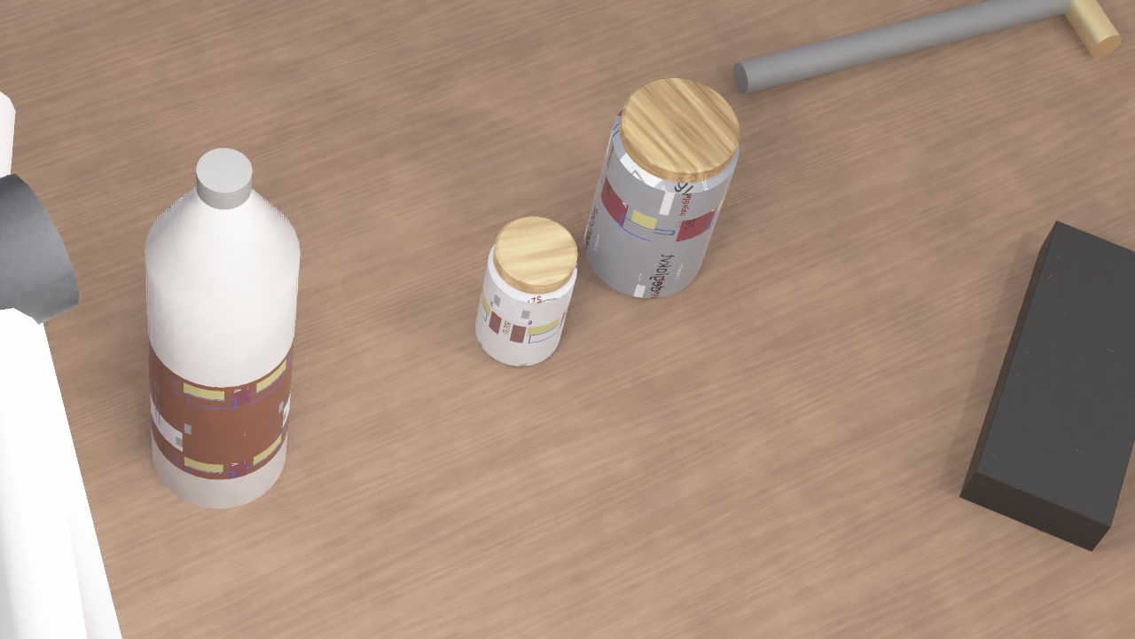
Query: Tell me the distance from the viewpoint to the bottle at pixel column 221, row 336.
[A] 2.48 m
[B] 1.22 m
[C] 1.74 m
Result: B
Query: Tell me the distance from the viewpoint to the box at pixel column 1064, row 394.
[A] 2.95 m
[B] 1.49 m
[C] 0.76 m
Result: B
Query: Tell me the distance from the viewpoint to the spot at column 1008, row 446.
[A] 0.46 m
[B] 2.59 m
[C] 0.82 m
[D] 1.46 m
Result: D
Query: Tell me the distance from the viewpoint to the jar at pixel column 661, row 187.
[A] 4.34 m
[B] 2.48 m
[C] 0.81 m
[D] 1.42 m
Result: D
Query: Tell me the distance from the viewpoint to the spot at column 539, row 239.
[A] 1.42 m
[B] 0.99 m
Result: A
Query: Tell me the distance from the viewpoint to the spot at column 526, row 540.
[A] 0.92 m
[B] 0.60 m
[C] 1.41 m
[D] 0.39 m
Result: C
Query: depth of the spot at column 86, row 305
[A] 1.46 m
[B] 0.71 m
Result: A
